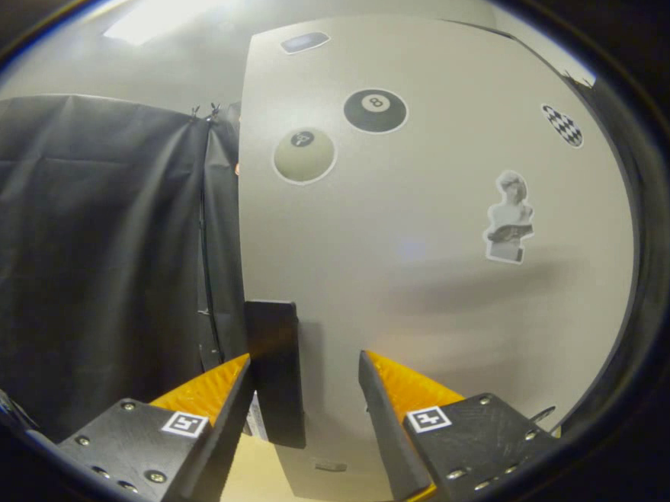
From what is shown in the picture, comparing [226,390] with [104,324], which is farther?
[104,324]

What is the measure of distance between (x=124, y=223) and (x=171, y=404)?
25.64 inches

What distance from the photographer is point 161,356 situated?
0.511 meters

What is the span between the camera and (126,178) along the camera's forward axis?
1.586 ft

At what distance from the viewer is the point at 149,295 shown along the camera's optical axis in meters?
0.524

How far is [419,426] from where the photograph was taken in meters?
0.063

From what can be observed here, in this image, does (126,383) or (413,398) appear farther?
(126,383)

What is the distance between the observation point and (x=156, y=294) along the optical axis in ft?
1.795

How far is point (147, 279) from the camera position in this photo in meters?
0.528

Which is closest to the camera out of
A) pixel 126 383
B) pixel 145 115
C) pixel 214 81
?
pixel 126 383

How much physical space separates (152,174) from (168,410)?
2.490ft

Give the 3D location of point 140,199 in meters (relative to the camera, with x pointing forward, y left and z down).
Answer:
(0.525, 0.530, -0.173)

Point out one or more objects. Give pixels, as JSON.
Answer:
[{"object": "cabinet door", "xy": [425, 280]}, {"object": "dark handle", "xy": [277, 372]}]

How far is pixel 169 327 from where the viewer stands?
1.835 ft

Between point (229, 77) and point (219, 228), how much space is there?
85.2 cm

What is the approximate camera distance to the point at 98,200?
40.9 cm

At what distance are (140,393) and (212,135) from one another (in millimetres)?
1007

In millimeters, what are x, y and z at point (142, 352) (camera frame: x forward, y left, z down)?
(461, 502, 308)
